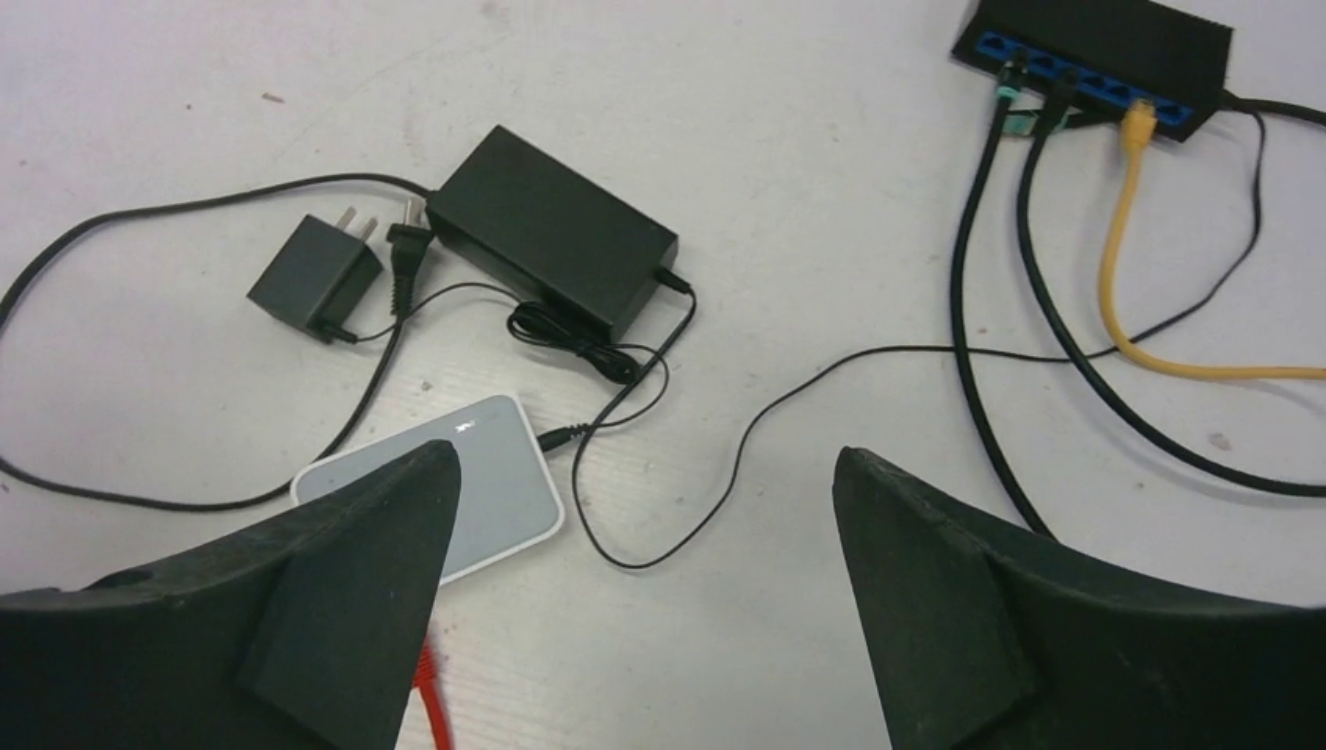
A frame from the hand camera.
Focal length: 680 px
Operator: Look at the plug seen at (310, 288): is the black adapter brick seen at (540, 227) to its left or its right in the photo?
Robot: right
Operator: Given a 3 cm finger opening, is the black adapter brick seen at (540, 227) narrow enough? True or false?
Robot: false
